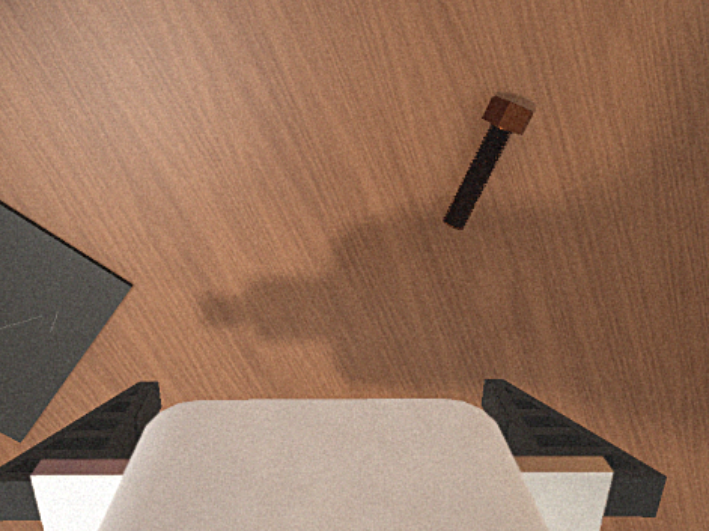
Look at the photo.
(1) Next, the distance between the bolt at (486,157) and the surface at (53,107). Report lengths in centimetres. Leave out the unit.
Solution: 13.6
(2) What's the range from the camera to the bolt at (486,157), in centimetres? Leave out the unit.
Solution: 18.5
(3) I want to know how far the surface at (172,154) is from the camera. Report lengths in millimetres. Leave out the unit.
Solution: 187
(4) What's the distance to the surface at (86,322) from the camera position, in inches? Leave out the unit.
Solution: 8.1
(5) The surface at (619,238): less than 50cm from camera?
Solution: yes
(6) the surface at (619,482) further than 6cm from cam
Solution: yes
